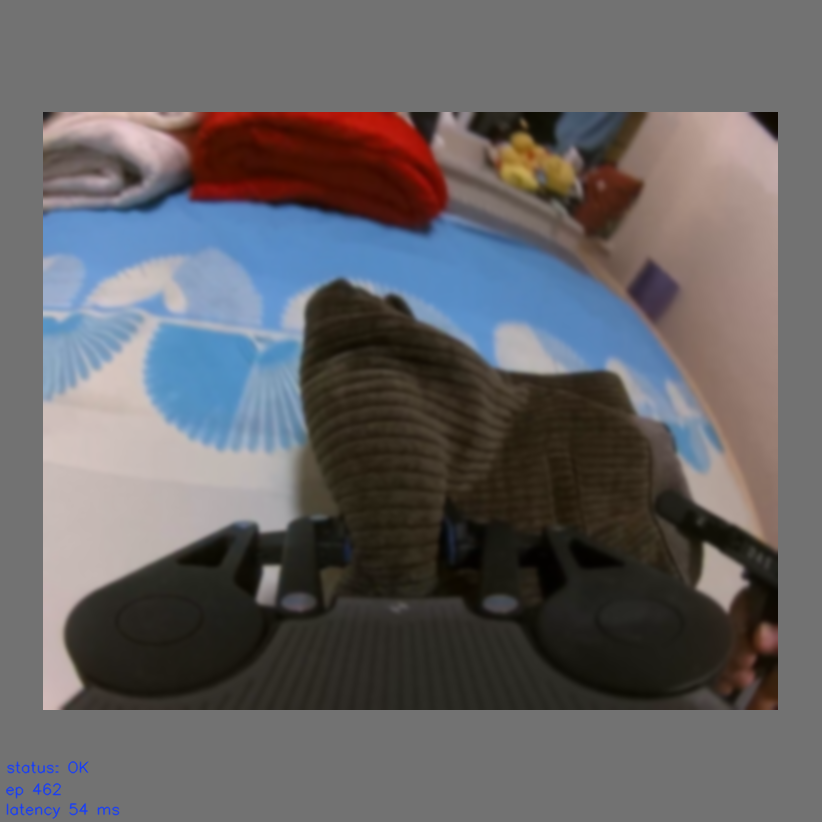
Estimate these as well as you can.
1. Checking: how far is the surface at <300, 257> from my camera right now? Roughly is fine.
approx. 19 inches
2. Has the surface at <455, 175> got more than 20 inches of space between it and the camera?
yes
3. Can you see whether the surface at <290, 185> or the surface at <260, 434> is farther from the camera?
the surface at <290, 185>
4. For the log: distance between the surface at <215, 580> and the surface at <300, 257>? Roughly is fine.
approx. 20 inches
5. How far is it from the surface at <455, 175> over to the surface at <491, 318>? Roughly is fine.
approx. 32 inches
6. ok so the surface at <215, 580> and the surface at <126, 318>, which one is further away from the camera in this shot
the surface at <126, 318>
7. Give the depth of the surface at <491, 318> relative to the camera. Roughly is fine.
approx. 22 inches
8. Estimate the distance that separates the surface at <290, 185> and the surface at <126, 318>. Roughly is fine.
approx. 18 inches
